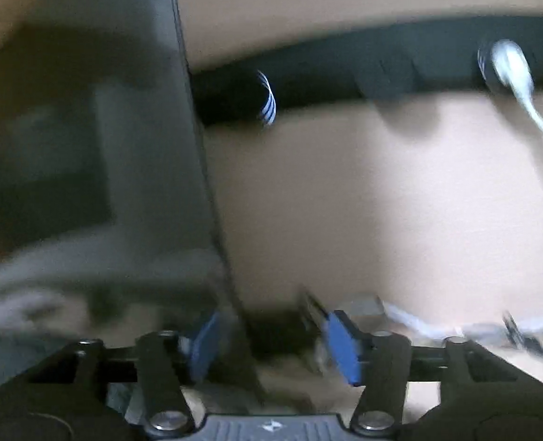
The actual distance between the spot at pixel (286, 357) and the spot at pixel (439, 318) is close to 21 centimetres.
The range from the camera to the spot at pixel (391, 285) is 42 centimetres.
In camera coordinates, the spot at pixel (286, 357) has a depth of 44 centimetres.
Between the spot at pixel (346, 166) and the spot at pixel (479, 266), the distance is 20 centimetres.
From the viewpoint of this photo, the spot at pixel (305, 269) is 45 centimetres away.
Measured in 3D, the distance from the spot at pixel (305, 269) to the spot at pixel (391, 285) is 11 centimetres.
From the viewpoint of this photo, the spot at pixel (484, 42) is 26 centimetres away.
